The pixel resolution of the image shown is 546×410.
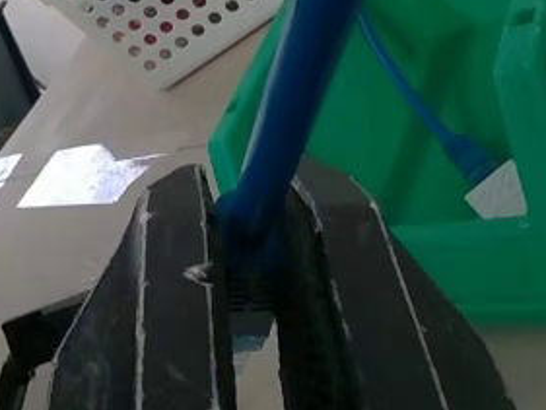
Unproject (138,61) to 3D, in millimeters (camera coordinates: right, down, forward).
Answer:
(-92, -98, 512)

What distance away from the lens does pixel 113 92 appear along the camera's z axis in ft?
1.995

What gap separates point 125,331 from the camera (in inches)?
2.64

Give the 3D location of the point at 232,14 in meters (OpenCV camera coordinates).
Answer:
(-0.026, -0.122, 0.481)

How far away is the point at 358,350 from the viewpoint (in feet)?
0.218

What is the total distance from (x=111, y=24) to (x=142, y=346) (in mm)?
455

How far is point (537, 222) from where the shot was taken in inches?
8.14

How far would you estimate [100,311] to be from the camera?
0.071 meters

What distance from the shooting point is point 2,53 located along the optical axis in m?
0.965

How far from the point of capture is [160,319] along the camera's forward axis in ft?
0.221

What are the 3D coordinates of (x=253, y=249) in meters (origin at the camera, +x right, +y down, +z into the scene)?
(-0.002, 0.005, 0.085)

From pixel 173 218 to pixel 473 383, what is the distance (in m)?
0.032

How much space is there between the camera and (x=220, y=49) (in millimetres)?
501

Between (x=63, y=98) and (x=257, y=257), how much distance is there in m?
0.646

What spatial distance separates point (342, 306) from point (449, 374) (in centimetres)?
1.0

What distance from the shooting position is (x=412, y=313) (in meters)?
0.071
